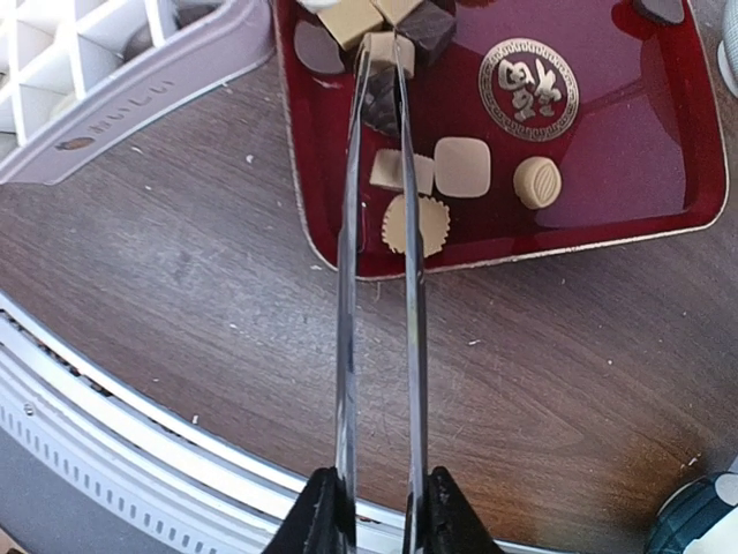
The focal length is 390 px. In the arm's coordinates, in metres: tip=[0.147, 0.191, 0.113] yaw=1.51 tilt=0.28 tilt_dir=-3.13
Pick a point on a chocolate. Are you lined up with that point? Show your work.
Chocolate: pixel (381, 110)
Spot straight below the gripper: (384, 353)
Error right in the picture ≈ 0.001 m
Error up in the picture ≈ 0.112 m
Picture right, in the arm's axes = (cos(yaw), sin(yaw)) = (cos(1.51), sin(1.51)) = (0.061, 0.998)
Picture up, in the arm's axes = (-sin(yaw), cos(yaw)) = (-0.998, 0.061)
Move = error right × picture right + error up × picture up = 0.001 × (0.061, 0.998) + 0.112 × (-0.998, 0.061) = (-0.112, 0.008) m
New position = tip + move = (0.147, 0.191) + (-0.112, 0.008) = (0.035, 0.199) m
Length of the move = √((-0.112)² + 0.008²) = 0.112 m
Lined up (within 0.02 m)? 0.112 ≥ 0.02, so no
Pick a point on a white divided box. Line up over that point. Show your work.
White divided box: pixel (83, 95)
Spot straight below the gripper: (384, 353)
Error right in the picture ≈ -0.129 m
Error up in the picture ≈ 0.130 m
Picture right, in the arm's axes = (cos(yaw), sin(yaw)) = (cos(1.51), sin(1.51)) = (0.061, 0.998)
Picture up, in the arm's axes = (-sin(yaw), cos(yaw)) = (-0.998, 0.061)
Move = error right × picture right + error up × picture up = -0.129 × (0.061, 0.998) + 0.130 × (-0.998, 0.061) = (-0.138, -0.121) m
New position = tip + move = (0.147, 0.191) + (-0.138, -0.121) = (0.009, 0.070) m
Length of the move = √((-0.138)² + (-0.121)²) = 0.184 m
Lined up before moving (within 0.02 m)? 0.184 ≥ 0.02, so no
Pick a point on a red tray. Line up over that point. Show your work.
Red tray: pixel (639, 156)
Spot straight below the gripper: (384, 353)
Error right in the picture ≈ 0.145 m
Error up in the picture ≈ 0.105 m
Picture right, in the arm's axes = (cos(yaw), sin(yaw)) = (cos(1.51), sin(1.51)) = (0.061, 0.998)
Picture up, in the arm's axes = (-sin(yaw), cos(yaw)) = (-0.998, 0.061)
Move = error right × picture right + error up × picture up = 0.145 × (0.061, 0.998) + 0.105 × (-0.998, 0.061) = (-0.096, 0.151) m
New position = tip + move = (0.147, 0.191) + (-0.096, 0.151) = (0.051, 0.342) m
Length of the move = √((-0.096)² + 0.151²) = 0.179 m
Lined up before moving (within 0.02 m)? 0.179 ≥ 0.02, so no
